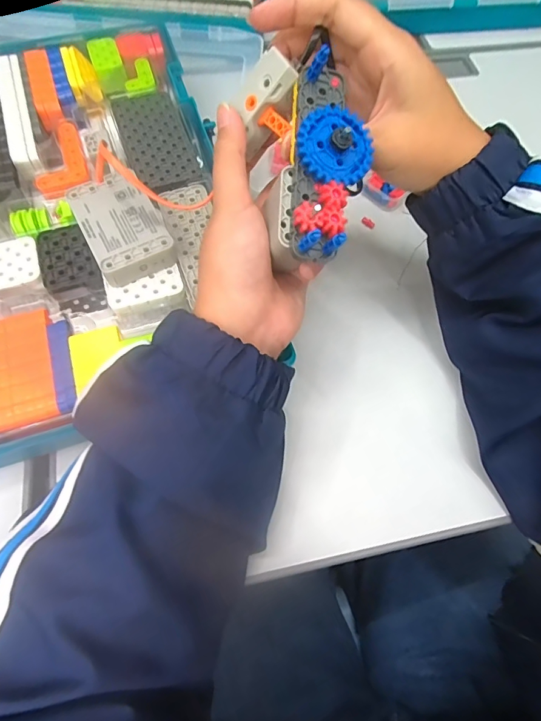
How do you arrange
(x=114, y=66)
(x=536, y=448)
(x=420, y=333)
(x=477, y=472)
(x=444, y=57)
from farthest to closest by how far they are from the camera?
(x=444, y=57)
(x=114, y=66)
(x=420, y=333)
(x=477, y=472)
(x=536, y=448)

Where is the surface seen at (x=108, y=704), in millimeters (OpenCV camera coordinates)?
(-69, 146, 179)

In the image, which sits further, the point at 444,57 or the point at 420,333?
the point at 444,57

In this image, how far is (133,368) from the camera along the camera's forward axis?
0.713 ft

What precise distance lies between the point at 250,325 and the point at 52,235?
175 millimetres

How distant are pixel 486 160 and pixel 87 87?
33.6 centimetres

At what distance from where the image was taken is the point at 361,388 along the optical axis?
0.318m

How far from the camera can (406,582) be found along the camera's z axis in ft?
1.386

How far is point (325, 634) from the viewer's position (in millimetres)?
398

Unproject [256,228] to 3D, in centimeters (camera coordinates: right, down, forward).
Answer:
(-0.8, -7.1, 22.7)

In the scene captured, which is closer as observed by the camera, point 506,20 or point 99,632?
point 99,632

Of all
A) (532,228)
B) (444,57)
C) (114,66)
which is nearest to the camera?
(532,228)

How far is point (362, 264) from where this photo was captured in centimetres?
36.0

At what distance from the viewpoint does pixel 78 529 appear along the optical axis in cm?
19.7

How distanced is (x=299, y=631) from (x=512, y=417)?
0.277 metres

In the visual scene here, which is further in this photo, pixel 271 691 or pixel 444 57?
pixel 444 57

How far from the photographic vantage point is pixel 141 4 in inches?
17.20

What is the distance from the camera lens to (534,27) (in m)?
0.524

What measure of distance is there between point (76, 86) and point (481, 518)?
46.5 cm

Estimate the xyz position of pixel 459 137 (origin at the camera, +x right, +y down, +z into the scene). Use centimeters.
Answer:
(10.3, -12.2, 23.0)

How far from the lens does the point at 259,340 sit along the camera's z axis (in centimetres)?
23.0

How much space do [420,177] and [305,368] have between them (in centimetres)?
14.8

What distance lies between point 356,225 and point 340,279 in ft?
0.207
